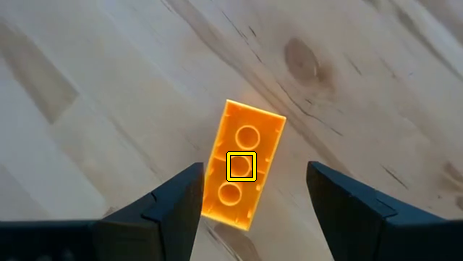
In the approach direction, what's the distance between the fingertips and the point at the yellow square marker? 12 millimetres.
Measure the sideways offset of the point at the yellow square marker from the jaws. Left by 7 millimetres.
